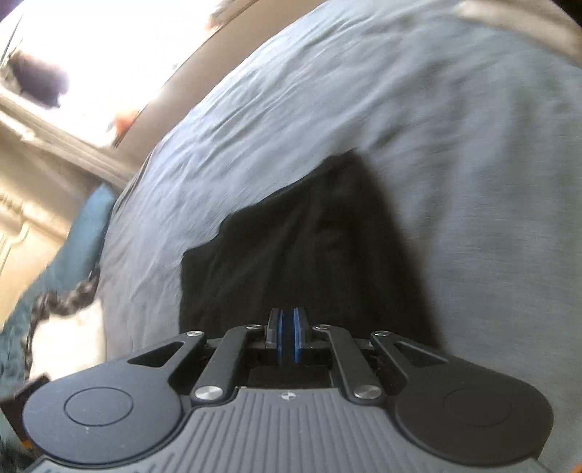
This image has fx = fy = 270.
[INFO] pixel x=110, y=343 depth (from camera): 43.9 cm.
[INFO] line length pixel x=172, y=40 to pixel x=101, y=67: 64.2 cm.
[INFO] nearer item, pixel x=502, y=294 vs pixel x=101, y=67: Pixel x=502, y=294.
